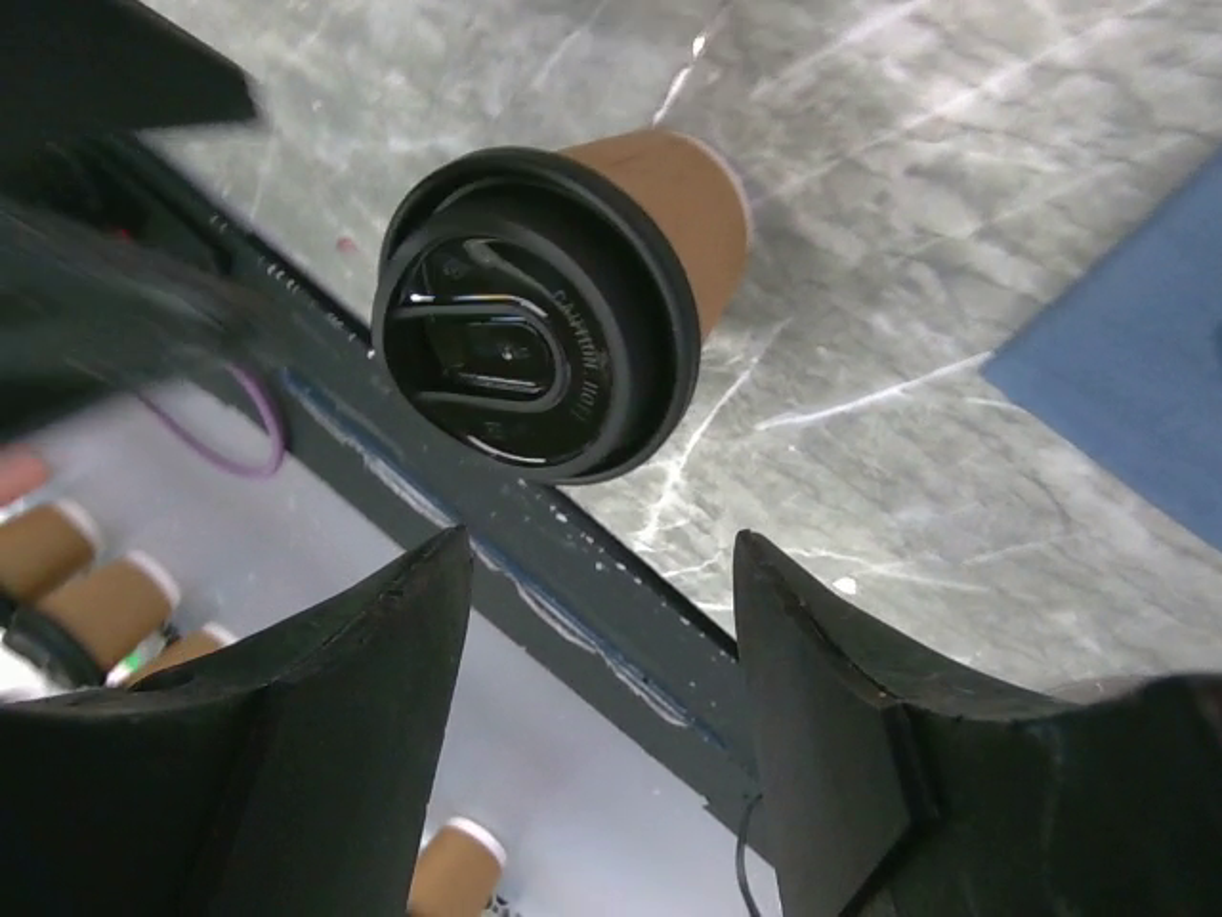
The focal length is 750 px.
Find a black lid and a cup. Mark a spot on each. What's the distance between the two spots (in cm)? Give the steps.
Black lid: at (537, 325), depth ≈ 17.3 cm
Cup: at (461, 864), depth ≈ 63.9 cm
Offset across the image ≈ 40.0 cm
Depth offset = 63.9 − 17.3 = 46.6 cm
Total distance = √(offset across the image² + depth offset²) = √(40.0² + 46.6²) = 61.4 cm
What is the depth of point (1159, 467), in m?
0.225
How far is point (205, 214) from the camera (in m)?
0.373
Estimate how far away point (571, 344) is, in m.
0.173
